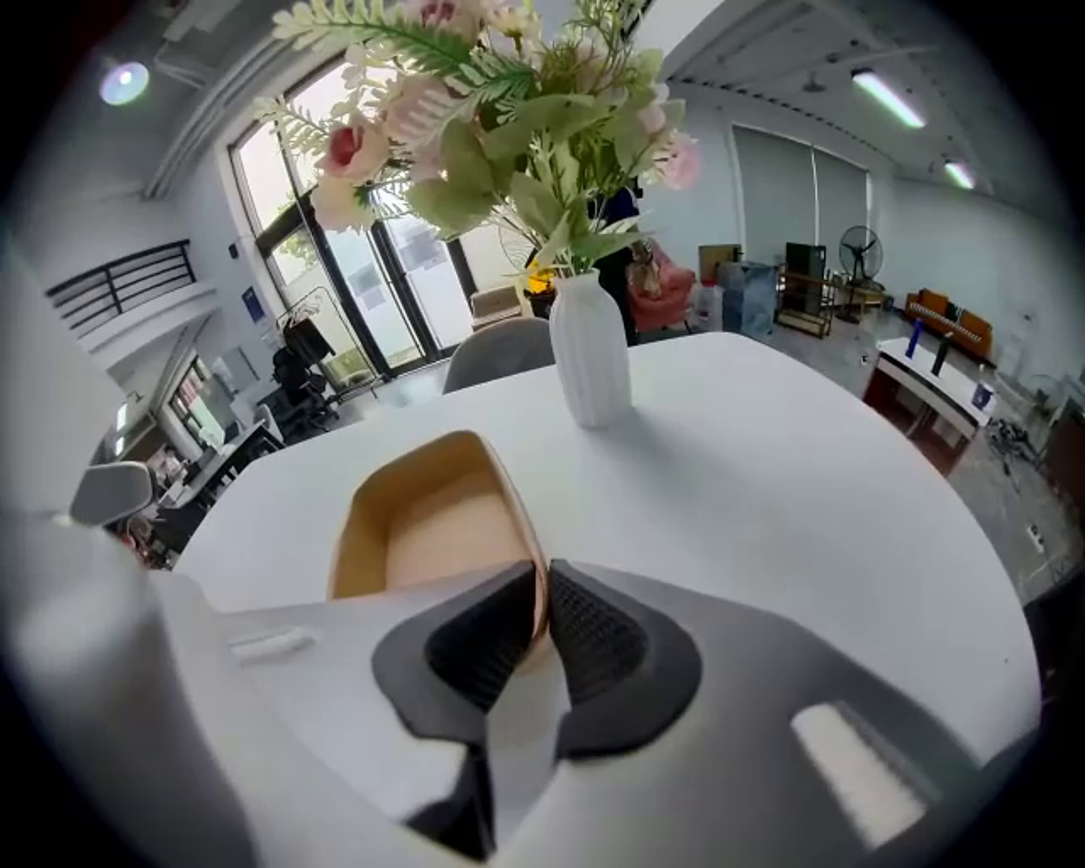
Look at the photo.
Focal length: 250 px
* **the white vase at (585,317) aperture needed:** 5.5 cm
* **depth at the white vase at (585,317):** 17.0 cm
